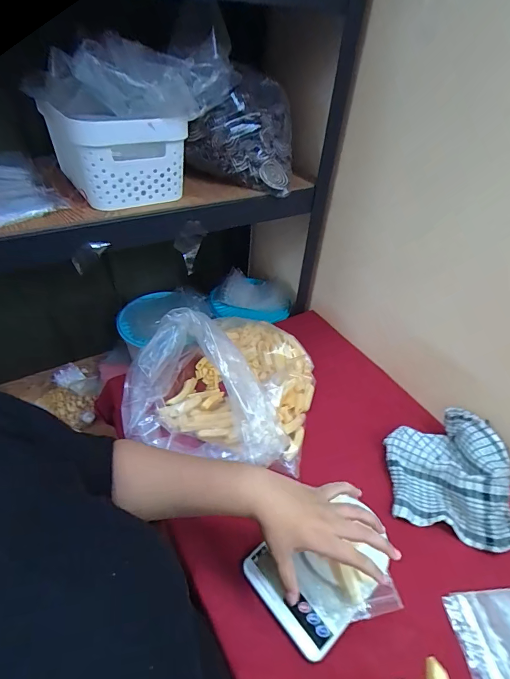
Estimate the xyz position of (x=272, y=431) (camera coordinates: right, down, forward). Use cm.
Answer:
(2.6, 14.2, 56.7)

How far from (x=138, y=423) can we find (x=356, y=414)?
1.411ft

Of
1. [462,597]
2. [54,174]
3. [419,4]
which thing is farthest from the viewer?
[54,174]

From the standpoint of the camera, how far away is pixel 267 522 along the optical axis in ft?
1.295

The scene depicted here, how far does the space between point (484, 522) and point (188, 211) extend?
2.081 feet

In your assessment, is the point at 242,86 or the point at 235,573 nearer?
the point at 235,573

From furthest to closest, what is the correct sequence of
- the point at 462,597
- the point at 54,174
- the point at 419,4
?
1. the point at 54,174
2. the point at 419,4
3. the point at 462,597

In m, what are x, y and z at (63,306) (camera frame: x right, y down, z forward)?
(-0.427, -0.075, 0.823)

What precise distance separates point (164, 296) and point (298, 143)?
513 millimetres

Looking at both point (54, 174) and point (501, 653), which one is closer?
point (501, 653)

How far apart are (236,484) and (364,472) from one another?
0.369 m

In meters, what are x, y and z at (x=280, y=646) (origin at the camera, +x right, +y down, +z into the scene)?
(0.029, 0.354, 0.425)

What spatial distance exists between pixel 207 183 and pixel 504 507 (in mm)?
700

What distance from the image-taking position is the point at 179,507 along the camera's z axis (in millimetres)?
411

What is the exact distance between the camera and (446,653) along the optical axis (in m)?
0.430

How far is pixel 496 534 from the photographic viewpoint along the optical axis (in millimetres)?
511

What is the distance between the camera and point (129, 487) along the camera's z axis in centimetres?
40.9

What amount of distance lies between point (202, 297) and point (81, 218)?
39.1 cm

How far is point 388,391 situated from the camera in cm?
73.2

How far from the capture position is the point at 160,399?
588 mm

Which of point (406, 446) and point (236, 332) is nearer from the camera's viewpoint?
point (406, 446)

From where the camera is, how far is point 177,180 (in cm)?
59.1

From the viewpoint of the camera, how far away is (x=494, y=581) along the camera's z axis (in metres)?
0.486
